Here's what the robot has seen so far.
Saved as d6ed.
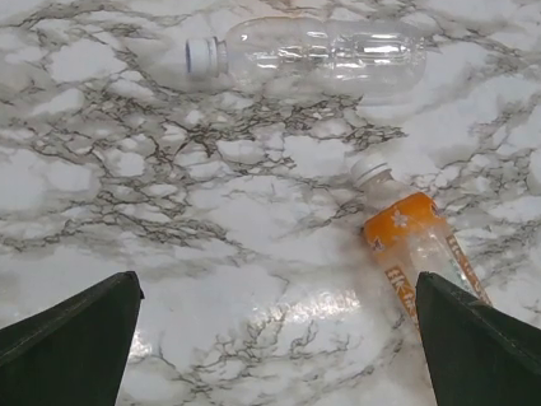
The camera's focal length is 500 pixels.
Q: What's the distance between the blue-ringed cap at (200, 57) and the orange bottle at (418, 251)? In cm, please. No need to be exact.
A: 23 centimeters.
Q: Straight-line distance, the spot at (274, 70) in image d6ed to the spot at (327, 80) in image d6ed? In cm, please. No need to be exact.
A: 5 centimeters.
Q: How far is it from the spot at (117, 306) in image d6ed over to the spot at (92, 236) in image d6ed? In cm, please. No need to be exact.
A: 25 centimeters.
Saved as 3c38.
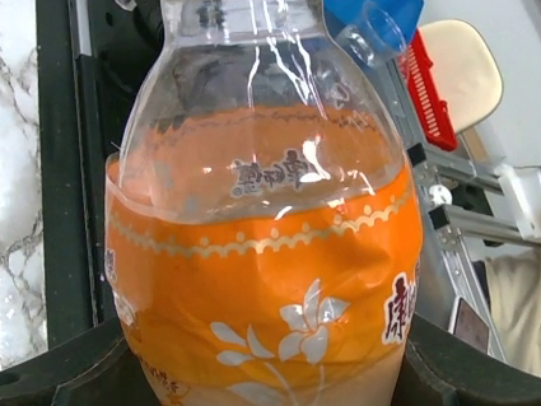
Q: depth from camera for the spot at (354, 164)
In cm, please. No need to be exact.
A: 8 centimeters.
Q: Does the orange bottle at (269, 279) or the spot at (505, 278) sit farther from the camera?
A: The spot at (505, 278).
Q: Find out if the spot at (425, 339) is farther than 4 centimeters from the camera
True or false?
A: True.
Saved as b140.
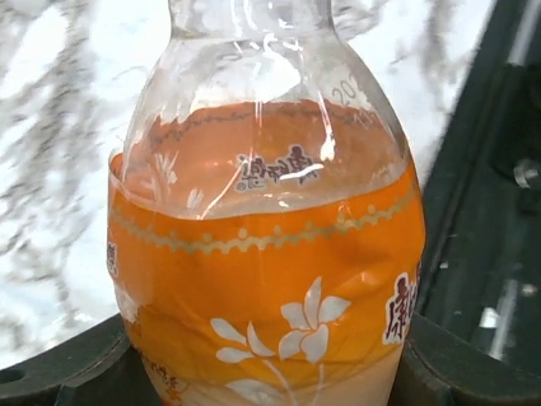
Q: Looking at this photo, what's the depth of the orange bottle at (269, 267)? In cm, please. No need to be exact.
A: 7 centimeters.
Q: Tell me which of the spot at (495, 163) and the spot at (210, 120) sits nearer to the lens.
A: The spot at (210, 120).
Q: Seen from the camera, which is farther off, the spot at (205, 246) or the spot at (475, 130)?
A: The spot at (475, 130).
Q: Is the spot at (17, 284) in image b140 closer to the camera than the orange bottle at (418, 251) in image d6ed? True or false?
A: True.
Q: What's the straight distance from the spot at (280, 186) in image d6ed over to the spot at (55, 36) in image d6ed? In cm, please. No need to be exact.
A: 22 centimeters.
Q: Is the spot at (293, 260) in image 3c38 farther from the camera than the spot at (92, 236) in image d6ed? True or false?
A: False.
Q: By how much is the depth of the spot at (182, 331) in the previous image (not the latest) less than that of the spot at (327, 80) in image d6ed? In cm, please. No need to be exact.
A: 40 centimeters.
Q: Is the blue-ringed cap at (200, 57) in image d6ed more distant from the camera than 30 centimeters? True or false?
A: True.
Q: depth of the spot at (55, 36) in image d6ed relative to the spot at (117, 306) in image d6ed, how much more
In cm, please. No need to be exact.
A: 28 centimeters.
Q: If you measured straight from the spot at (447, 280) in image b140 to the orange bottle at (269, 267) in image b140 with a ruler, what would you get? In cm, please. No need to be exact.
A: 34 centimeters.
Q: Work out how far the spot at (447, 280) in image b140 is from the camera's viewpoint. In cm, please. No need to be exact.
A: 37 centimeters.
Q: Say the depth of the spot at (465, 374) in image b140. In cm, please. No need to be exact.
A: 7 centimeters.
